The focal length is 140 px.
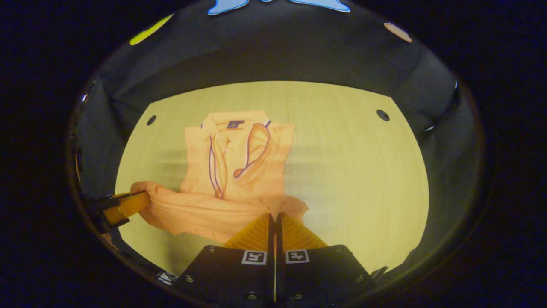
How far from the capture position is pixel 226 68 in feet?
1.113

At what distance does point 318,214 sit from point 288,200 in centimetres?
6.3

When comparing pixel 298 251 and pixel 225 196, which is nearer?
pixel 298 251

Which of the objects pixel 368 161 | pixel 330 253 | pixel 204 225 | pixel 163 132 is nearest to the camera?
pixel 330 253

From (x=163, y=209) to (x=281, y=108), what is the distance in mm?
397

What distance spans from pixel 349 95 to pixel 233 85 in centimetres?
40.8

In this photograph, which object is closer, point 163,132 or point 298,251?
point 298,251

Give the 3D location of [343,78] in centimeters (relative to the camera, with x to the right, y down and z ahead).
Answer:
(23.6, -30.5, 34.7)

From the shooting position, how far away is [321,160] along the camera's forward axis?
0.262 meters

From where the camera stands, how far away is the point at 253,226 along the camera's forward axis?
0.389 ft

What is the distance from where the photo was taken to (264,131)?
0.278 metres

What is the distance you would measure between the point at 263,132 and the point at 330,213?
0.220 meters

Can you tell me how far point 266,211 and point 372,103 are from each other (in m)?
0.490

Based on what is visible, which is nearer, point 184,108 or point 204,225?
point 204,225

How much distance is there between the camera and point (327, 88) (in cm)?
38.4

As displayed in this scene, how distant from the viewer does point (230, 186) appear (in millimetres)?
231

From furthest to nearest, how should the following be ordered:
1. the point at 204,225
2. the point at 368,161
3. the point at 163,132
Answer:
the point at 163,132
the point at 368,161
the point at 204,225

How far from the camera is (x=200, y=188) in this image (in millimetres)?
226

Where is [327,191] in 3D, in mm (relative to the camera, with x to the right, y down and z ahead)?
(99, 71, 233)

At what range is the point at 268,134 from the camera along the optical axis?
0.277m

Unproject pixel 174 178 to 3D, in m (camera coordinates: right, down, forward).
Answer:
(-0.231, 0.054, 0.254)

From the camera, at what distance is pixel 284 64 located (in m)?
0.331

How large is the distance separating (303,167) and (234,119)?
0.735ft
